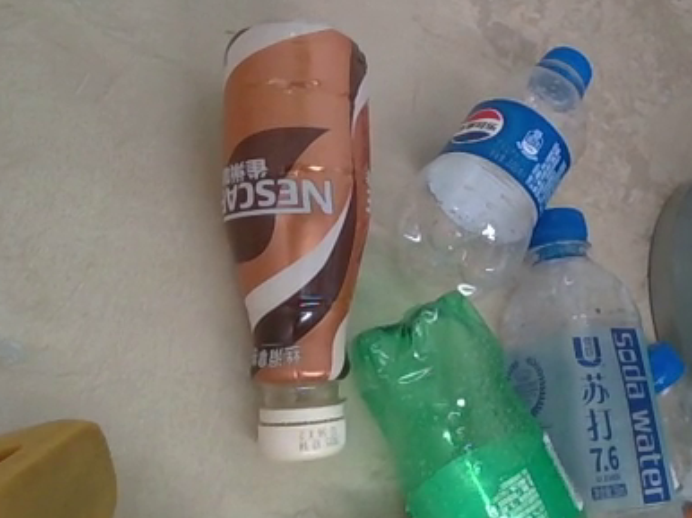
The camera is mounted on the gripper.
(1) Which is it in the photo: is the green bottle at x=492, y=502 to the left or to the right of the orange-brown labelled bottle at x=296, y=135?
Solution: right
(2) Considering only vertical motion in the image, which direction moves the gripper away from the green bottle at x=492, y=502?
Solution: up
(3) Toward the orange-brown labelled bottle at x=296, y=135 in the image: is the green bottle at x=492, y=502 moved up or down?
Solution: up
